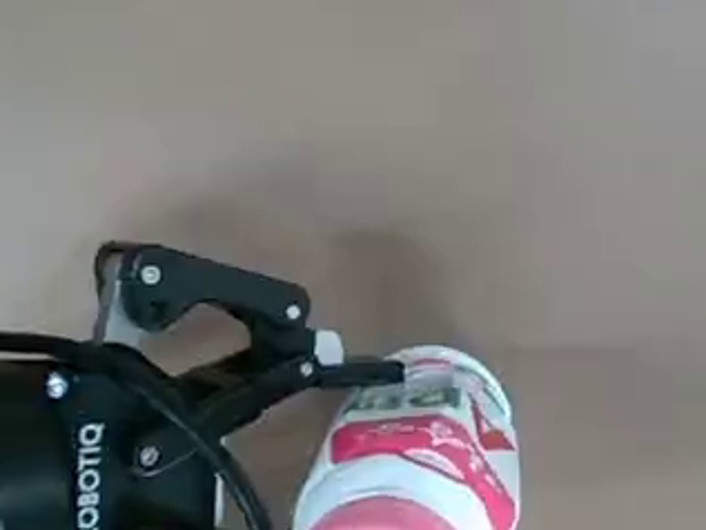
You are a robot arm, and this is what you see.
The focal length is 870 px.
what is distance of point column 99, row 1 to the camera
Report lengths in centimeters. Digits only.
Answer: 36.3
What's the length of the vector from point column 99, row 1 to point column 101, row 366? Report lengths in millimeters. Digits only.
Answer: 190
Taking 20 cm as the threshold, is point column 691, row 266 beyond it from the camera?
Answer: yes
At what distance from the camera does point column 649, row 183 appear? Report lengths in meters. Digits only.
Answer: 0.336
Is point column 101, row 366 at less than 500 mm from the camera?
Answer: yes
